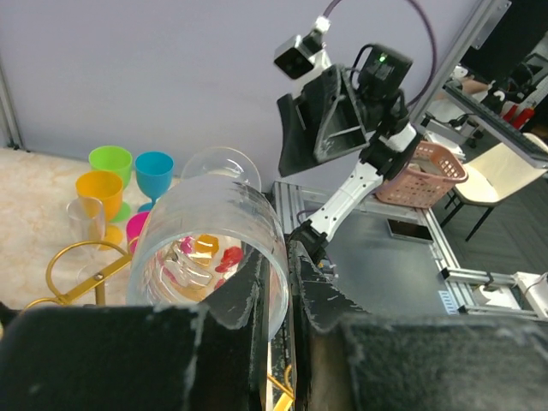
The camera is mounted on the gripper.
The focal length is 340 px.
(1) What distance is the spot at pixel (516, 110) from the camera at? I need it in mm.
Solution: 3998 millimetres
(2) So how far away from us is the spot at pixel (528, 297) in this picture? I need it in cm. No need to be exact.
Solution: 98 centimetres
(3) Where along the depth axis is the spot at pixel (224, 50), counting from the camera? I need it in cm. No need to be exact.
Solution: 78 centimetres
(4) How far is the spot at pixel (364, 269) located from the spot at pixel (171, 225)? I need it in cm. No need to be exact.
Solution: 86 centimetres
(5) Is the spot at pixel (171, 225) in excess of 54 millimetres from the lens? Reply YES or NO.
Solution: YES
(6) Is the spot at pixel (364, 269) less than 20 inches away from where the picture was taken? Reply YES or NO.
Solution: NO
